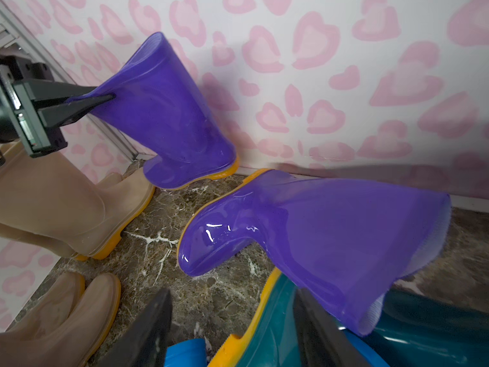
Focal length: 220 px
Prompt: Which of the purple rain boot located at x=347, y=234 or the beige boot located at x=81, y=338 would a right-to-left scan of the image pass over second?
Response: the beige boot

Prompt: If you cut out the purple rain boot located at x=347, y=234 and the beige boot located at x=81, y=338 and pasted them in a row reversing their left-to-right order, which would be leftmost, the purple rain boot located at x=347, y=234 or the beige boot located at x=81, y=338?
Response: the purple rain boot

